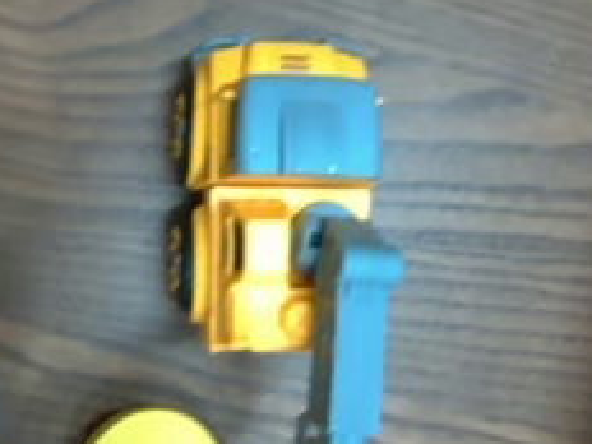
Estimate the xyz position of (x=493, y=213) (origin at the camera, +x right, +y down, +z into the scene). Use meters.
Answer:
(0.071, -0.003, 0.308)

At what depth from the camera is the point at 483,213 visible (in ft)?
1.007

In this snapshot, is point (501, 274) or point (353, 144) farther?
point (501, 274)

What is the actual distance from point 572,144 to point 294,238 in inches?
5.49

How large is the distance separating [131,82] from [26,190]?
0.167ft

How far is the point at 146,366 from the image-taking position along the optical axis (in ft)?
0.908

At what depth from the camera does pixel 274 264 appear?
0.225m

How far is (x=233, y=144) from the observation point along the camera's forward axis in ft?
0.740

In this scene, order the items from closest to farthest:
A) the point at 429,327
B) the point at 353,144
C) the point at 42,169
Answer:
the point at 353,144, the point at 42,169, the point at 429,327

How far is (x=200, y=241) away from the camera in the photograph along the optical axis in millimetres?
246

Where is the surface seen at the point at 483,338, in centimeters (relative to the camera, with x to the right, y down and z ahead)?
(6.6, 4.1, 30.5)

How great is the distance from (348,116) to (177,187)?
0.080 metres

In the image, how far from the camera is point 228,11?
28.9 centimetres

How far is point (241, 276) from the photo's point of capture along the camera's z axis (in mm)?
227

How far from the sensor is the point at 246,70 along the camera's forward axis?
9.30 inches

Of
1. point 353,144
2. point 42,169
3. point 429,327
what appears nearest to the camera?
point 353,144

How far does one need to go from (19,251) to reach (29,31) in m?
0.074

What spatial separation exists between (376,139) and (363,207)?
0.028 meters

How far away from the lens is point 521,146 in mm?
312

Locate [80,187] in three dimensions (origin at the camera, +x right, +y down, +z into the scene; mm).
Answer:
(-73, -12, 274)

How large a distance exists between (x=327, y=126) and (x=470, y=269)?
0.106m

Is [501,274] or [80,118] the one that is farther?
[501,274]
